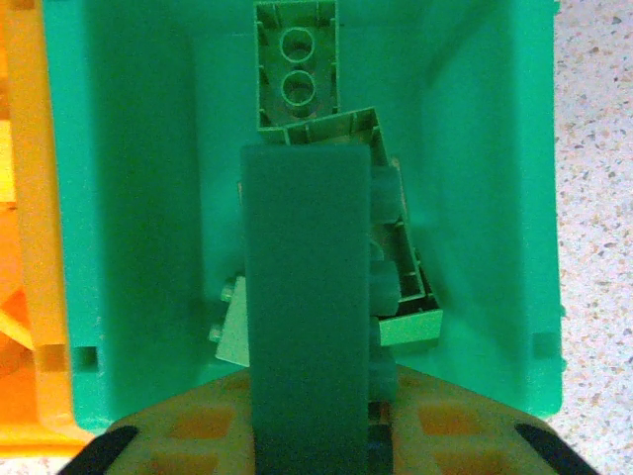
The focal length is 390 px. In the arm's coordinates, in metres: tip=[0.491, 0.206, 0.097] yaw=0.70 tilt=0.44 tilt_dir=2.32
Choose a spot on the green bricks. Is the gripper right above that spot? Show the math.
Green bricks: at (297, 79)
Going straight down, the gripper lands at: (323, 385)
Offset right in the image ≈ -0.010 m
Offset up in the image ≈ 0.096 m
Image right, in the arm's axes = (cos(yaw), sin(yaw)) = (cos(0.70), sin(0.70)) = (0.765, 0.644)
Image up, in the arm's axes = (-sin(yaw), cos(yaw)) = (-0.644, 0.765)
Move = offset right · image right + offset up · image up = -0.010 · (0.765, 0.644) + 0.096 · (-0.644, 0.765) = (-0.069, 0.067) m
Goal = tip + move = (0.491, 0.206) + (-0.069, 0.067) = (0.422, 0.273) m
Length of the move = √((-0.069)² + 0.067²) = 0.096 m
Lined up (within 0.02 m)? 0.096 ≥ 0.02, so no
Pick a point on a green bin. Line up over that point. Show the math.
Green bin: at (129, 198)
Going straight down, the gripper lands at: (323, 385)
Offset right in the image ≈ -0.053 m
Offset up in the image ≈ 0.047 m
Image right, in the arm's axes = (cos(yaw), sin(yaw)) = (cos(0.70), sin(0.70)) = (0.765, 0.644)
Image up, in the arm's axes = (-sin(yaw), cos(yaw)) = (-0.644, 0.765)
Move = offset right · image right + offset up · image up = -0.053 · (0.765, 0.644) + 0.047 · (-0.644, 0.765) = (-0.071, 0.002) m
Goal = tip + move = (0.491, 0.206) + (-0.071, 0.002) = (0.420, 0.208) m
Length of the move = √((-0.071)² + 0.002²) = 0.071 m
Lined up before the move (within 0.02 m)? 0.071 ≥ 0.02, so no
